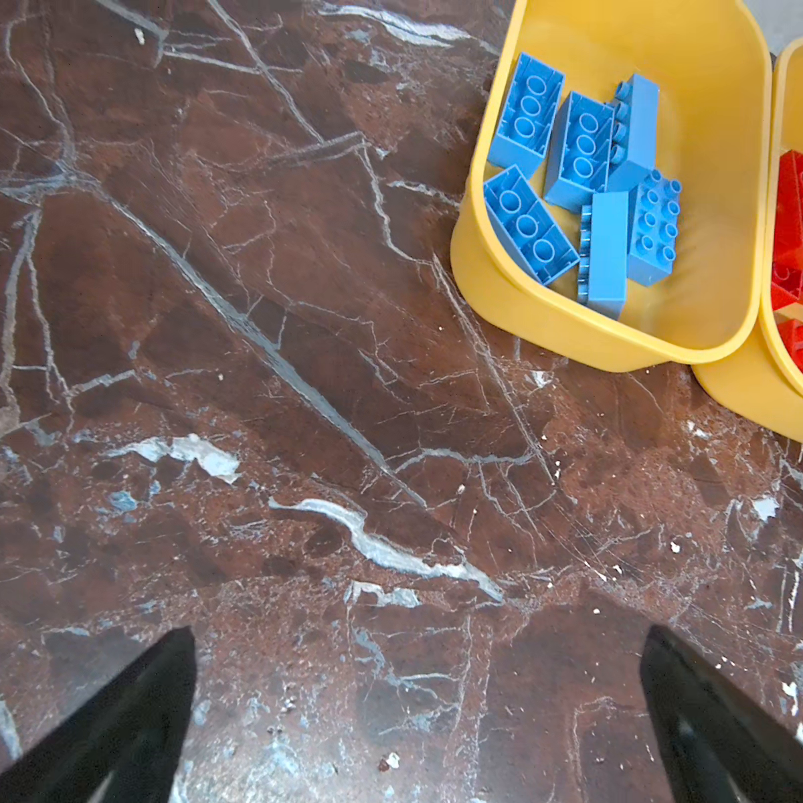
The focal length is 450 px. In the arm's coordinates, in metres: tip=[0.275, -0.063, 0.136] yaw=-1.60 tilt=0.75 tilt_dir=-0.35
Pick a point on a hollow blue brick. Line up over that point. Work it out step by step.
Hollow blue brick: pixel (635, 102)
Where the gripper would land: (335, 581)
Offset right in the image ≈ 0.171 m
Offset up in the image ≈ 0.262 m
Image right, in the arm's axes = (cos(yaw), sin(yaw)) = (cos(-1.60), sin(-1.60)) = (-0.029, -1.000)
Image up, in the arm's axes = (-sin(yaw), cos(yaw)) = (1.000, -0.029)
Move = offset right × image right + offset up × image up = 0.171 × (-0.029, -1.000) + 0.262 × (1.000, -0.029) = (0.257, -0.179) m
New position = tip + move = (0.275, -0.063) + (0.257, -0.179) = (0.532, -0.242) m
Distance to move = √(0.257² + (-0.179)²) = 0.313 m
Lined up already (within 0.02 m)? 0.313 ≥ 0.02, so no
